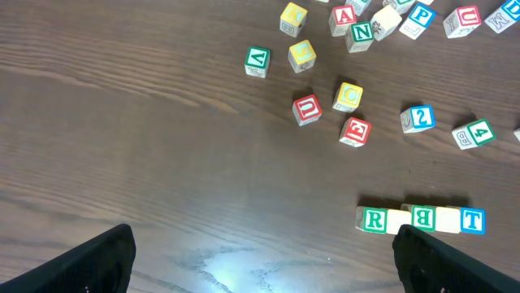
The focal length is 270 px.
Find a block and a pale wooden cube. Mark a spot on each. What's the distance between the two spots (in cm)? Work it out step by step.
Block: at (461, 23), depth ≈ 36.8 cm
Pale wooden cube: at (398, 216), depth ≈ 33.1 cm
Gap in the image plane ≈ 28.4 cm
Depth gap = 36.8 - 33.1 = 3.7 cm
Distance = √(gap in the image plane² + depth gap²) = √(28.4² + 3.7²) = 28.6 cm
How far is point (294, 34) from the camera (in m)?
0.40
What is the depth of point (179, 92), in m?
0.40
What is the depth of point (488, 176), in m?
0.36
